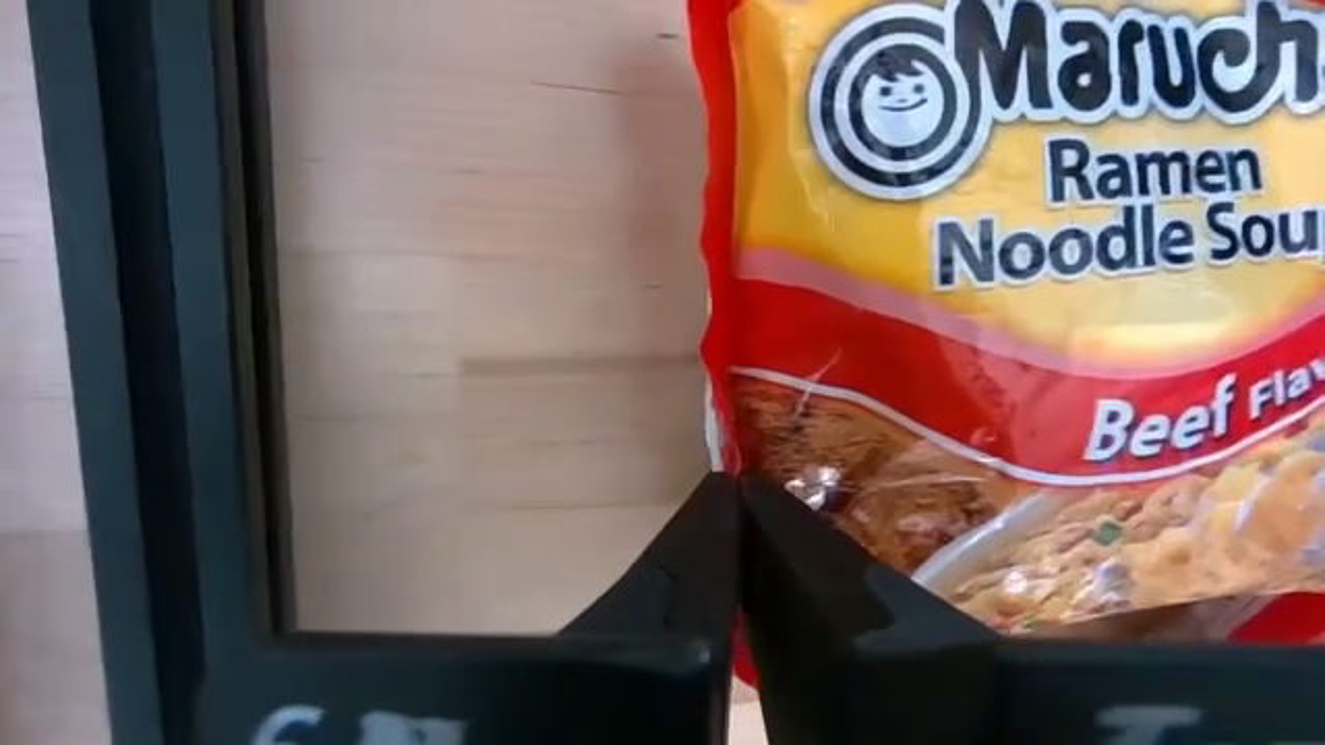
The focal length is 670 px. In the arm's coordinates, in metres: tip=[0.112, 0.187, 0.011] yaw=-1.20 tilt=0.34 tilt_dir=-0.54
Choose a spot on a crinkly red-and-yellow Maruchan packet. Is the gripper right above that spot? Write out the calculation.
Crinkly red-and-yellow Maruchan packet: pixel (1015, 228)
Spot straight below the gripper: (684, 456)
Gap right in the image ≈ 0.024 m
Gap up in the image ≈ 0.041 m
Image right, in the arm's axes = (cos(yaw), sin(yaw)) = (cos(-1.20), sin(-1.20)) = (0.362, -0.932)
Image up, in the arm's axes = (-sin(yaw), cos(yaw)) = (0.932, 0.362)
Move = gap right × image right + gap up × image up = 0.024 × (0.362, -0.932) + 0.041 × (0.932, 0.362) = (0.047, -0.008) m
Goal = tip + move = (0.112, 0.187) + (0.047, -0.008) = (0.159, 0.179) m
Distance to move = √(0.047² + (-0.008)²) = 0.048 m
Lined up (within 0.02 m)? 0.048 ≥ 0.02, so no
